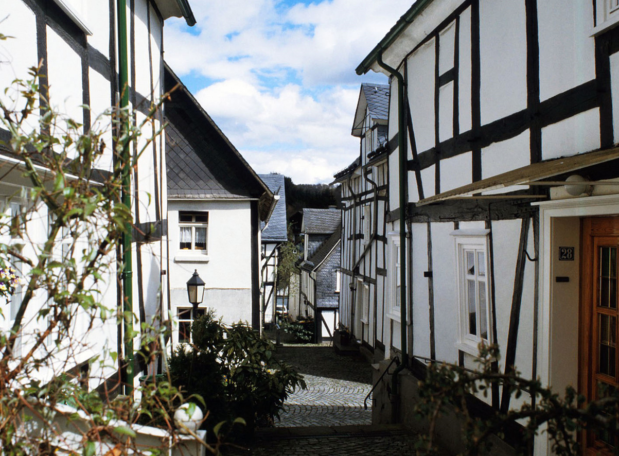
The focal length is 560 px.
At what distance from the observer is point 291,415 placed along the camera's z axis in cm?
1109

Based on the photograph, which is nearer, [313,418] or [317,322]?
[313,418]

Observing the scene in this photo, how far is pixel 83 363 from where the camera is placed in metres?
5.32

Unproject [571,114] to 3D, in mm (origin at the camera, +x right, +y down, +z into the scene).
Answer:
(2248, -972, 4870)

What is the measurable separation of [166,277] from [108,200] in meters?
7.50

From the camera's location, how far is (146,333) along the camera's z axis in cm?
250

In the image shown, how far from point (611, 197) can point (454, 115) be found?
11.2 ft

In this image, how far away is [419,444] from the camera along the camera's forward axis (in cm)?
213

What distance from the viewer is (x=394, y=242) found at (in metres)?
12.1

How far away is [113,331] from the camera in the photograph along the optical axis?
6.26 metres

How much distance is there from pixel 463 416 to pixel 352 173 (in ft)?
61.5

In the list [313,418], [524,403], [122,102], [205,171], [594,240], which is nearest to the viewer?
[524,403]

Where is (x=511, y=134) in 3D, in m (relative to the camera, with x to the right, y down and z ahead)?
(2.12, -0.98, 5.94)

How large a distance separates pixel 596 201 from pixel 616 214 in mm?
177

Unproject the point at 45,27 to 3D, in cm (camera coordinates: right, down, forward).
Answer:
(-224, -170, 473)

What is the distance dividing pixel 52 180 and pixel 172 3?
4791 millimetres

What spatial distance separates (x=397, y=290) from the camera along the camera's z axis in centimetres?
1144

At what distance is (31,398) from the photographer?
8.09 feet

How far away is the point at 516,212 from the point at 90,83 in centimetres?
458

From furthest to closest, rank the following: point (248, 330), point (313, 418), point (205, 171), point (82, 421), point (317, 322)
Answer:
point (317, 322)
point (205, 171)
point (313, 418)
point (248, 330)
point (82, 421)

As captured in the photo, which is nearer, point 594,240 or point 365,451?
point 594,240

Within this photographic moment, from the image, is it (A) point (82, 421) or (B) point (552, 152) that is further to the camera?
(B) point (552, 152)

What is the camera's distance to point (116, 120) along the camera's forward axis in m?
2.41
